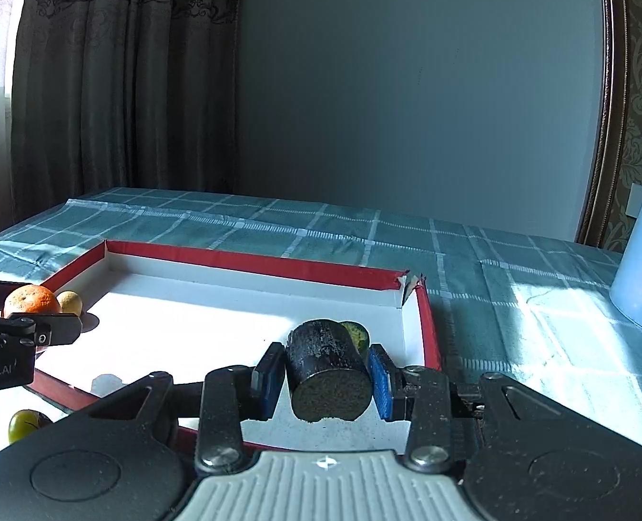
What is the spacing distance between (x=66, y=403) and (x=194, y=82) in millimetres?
1184

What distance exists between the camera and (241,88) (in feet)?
4.006

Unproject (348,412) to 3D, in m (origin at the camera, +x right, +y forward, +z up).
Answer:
(0.010, 0.124, -0.057)

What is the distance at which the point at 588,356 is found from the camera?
25.0 centimetres

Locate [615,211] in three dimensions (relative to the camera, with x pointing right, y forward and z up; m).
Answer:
(0.774, 0.695, 0.134)

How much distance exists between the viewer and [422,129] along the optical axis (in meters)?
0.993

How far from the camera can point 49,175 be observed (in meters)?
0.766

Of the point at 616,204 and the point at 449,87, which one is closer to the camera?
the point at 616,204

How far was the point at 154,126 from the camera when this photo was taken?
3.065ft

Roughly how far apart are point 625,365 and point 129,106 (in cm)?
120.3

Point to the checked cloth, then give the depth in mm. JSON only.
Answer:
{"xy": [520, 282], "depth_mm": 383}

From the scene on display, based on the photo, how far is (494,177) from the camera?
93.3 centimetres

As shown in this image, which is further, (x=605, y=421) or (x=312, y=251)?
(x=312, y=251)

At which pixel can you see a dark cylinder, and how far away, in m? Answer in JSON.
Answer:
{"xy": [327, 375], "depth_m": 0.117}

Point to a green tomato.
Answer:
(22, 425)

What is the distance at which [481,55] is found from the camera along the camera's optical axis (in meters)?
0.825

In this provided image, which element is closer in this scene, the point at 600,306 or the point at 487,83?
the point at 600,306

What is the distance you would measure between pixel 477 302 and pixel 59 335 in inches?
13.74

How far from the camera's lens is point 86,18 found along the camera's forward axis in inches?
24.62

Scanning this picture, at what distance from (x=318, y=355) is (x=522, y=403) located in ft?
0.239
